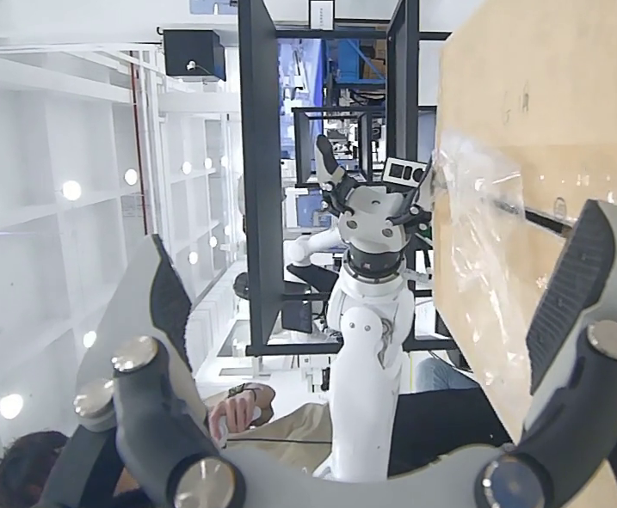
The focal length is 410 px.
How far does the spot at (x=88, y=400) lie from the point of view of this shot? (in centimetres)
about 8.9 centimetres
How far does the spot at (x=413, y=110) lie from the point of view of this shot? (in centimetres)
about 81.0 centimetres
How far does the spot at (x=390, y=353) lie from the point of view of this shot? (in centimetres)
about 50.3 centimetres
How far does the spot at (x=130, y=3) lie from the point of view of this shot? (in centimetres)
about 333.7 centimetres
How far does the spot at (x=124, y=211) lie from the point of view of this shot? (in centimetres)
about 499.2 centimetres
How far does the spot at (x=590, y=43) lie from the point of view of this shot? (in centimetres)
about 11.1 centimetres
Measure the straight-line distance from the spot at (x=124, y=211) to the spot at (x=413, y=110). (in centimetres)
about 474.2 centimetres
